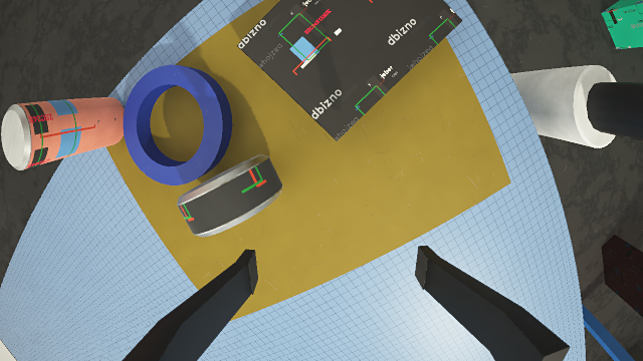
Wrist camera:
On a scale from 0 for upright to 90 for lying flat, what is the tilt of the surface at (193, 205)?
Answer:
roughly 76°
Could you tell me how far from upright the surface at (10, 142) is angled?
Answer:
roughly 90°
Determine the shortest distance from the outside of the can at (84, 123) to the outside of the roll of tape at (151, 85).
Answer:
roughly 1 cm
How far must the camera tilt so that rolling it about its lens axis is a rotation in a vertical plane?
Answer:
roughly 75°
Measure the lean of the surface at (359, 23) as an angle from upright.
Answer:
roughly 90°
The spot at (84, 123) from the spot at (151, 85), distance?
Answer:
roughly 7 cm
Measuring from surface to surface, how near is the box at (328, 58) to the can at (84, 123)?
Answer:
roughly 15 cm
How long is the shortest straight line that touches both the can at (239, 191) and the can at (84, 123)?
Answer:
roughly 11 cm
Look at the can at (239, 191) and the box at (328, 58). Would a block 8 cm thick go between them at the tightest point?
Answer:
no
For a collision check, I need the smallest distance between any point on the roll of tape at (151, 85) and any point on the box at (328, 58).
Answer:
roughly 4 cm
